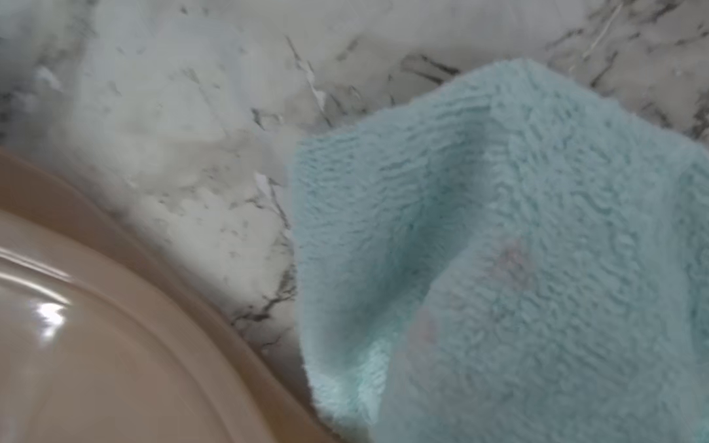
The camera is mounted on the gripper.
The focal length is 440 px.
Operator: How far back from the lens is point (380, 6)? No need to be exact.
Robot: around 116 mm
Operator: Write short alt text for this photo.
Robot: Stained aqua cloth on a marbled surface
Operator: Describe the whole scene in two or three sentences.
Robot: A fuzzy, pale aqua cloth with a couple of faint pinkish stains lies crumpled on a marble-patterned surface. At the lower left is part of a shiny, beige-brown rounded object that looks like a dish or lid. The picture is a little blurry and dimly lit.
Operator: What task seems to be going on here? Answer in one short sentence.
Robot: It looks like tidying or wiping a countertop, though no action is clearly shown.
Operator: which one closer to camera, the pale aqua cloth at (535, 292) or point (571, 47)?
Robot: the pale aqua cloth at (535, 292)
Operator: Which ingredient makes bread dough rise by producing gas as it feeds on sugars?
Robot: Yeast
